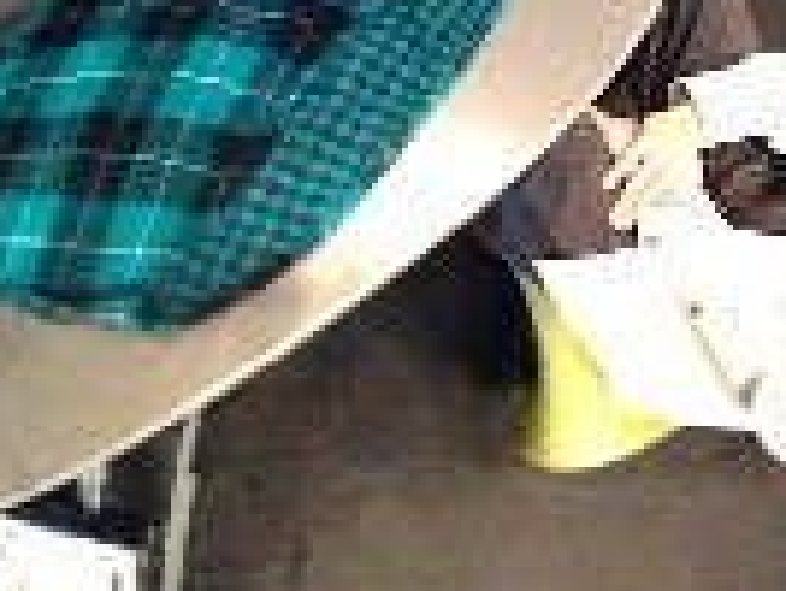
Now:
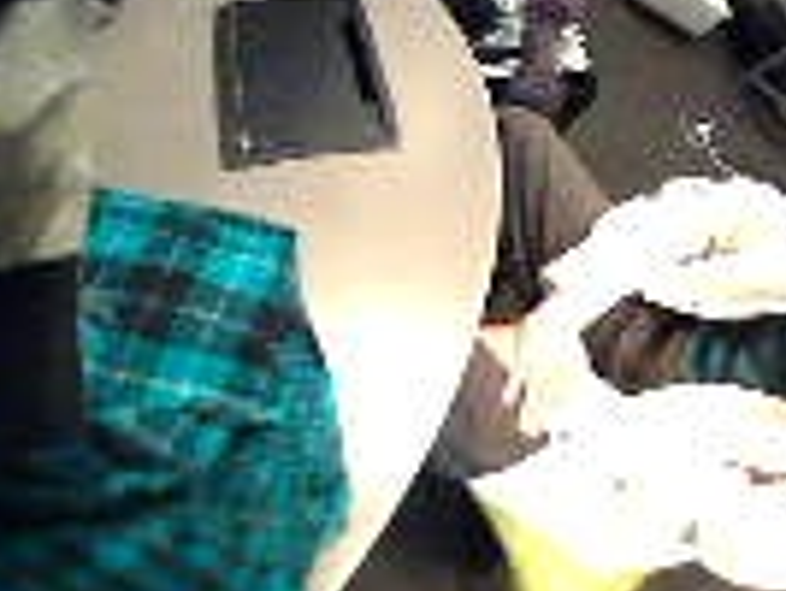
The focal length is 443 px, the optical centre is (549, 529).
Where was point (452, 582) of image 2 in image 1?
[466, 394]
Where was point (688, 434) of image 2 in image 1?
[782, 282]
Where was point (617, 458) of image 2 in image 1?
[704, 279]
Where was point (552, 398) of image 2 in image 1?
[654, 199]
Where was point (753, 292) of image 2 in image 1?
out of view
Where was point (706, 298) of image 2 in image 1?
out of view
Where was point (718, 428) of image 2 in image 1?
out of view
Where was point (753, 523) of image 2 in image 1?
out of view
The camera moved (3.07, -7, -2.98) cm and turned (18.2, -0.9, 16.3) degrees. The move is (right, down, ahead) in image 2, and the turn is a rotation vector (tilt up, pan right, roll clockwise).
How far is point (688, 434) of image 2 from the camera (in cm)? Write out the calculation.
Same point in image 1: (782, 282)
Lens distortion: too large to triangulate
Depth ≈ 47.2 cm
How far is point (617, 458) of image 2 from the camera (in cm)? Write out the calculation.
Same point in image 1: (704, 279)
Lens distortion: too large to triangulate
Depth ≈ 49.0 cm
